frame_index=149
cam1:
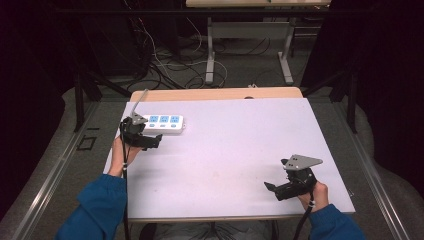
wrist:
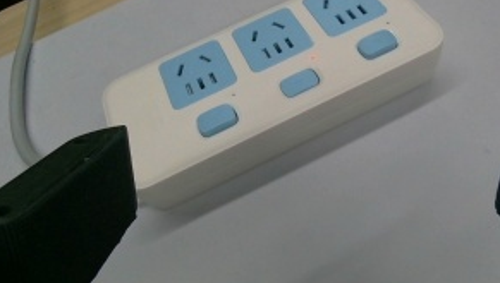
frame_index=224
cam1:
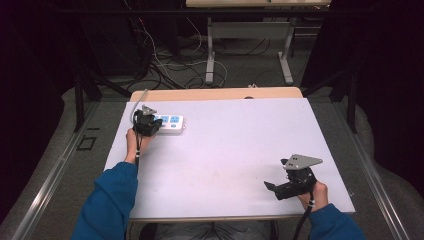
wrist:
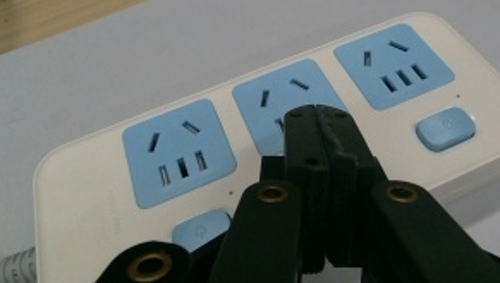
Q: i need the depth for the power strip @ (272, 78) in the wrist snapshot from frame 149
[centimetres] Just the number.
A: 17.7
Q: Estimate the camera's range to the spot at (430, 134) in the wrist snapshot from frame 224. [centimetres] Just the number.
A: 11.4
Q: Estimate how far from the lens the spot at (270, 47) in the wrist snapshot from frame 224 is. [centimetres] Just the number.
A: 18.9
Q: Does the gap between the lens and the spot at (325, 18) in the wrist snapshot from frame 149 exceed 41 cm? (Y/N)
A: N
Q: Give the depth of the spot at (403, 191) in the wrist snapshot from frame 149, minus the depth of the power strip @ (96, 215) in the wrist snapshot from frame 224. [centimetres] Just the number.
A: 4.1
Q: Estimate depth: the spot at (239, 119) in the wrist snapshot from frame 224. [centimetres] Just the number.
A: 13.2
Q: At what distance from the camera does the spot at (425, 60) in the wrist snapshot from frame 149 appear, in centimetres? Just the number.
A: 16.9
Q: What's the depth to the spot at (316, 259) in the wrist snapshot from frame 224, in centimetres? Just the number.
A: 8.0
